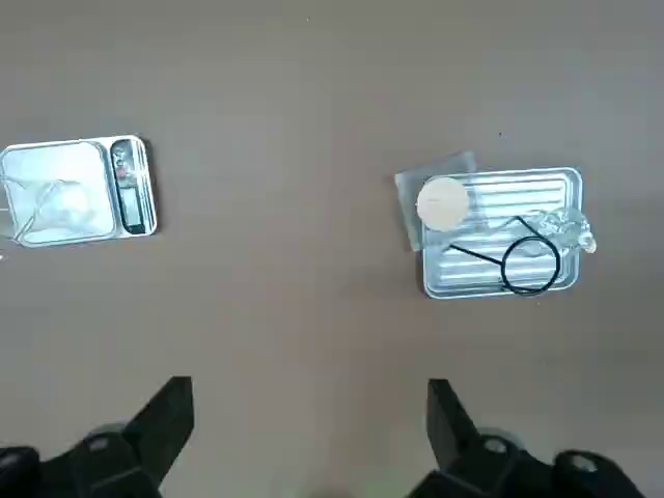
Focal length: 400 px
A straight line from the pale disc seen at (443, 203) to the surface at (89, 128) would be 21.6 inches long.
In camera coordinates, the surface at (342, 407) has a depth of 27.3 inches.
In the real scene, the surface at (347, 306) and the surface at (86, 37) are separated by 21.9 inches, point to point.
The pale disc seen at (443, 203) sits 24.6 inches from the camera.
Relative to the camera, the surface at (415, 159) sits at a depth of 24.6 inches.
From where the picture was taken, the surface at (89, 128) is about 23.5 inches away.
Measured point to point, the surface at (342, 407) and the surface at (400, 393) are 4.1 inches apart.
